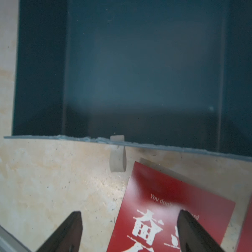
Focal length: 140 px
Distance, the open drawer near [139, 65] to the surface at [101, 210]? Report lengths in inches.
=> Best guess: 6.1 inches.
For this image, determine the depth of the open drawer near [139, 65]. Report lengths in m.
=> 0.153 metres or so.
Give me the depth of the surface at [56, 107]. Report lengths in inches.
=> 6.6 inches, roughly.
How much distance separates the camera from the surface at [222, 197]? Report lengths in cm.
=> I'd estimate 12.2 centimetres.
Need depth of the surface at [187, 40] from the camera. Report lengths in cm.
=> It's 14.0 centimetres away.
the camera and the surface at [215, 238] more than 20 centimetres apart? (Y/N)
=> N
